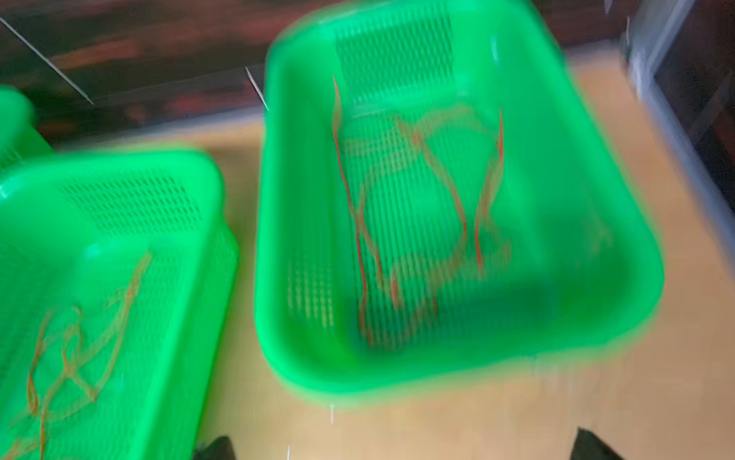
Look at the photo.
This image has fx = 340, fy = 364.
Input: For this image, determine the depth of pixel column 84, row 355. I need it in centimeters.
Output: Around 35.8 cm.
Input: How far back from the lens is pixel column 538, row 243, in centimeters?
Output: Around 30.1 cm.
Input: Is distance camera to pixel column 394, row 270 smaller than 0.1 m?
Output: No.
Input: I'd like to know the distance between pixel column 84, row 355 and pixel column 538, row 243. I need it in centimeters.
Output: Around 45.0 cm.
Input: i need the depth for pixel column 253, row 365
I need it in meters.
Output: Around 0.318 m.
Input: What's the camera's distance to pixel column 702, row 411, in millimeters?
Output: Around 220 mm.
